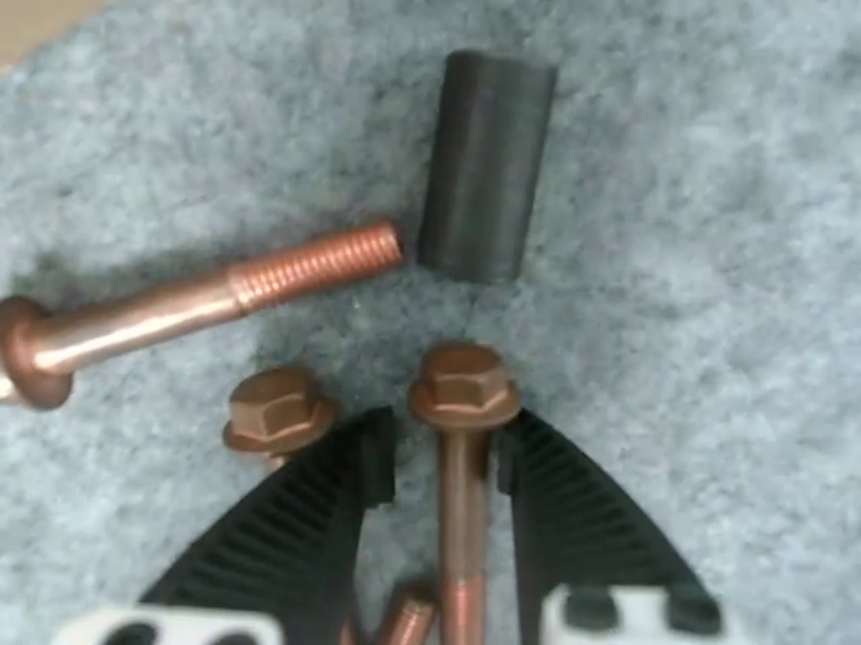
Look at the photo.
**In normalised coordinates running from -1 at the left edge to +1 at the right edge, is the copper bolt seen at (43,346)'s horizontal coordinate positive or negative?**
negative

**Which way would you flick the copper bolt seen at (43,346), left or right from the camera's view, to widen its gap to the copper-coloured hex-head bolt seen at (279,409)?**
left

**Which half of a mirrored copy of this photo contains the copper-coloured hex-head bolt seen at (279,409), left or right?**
right

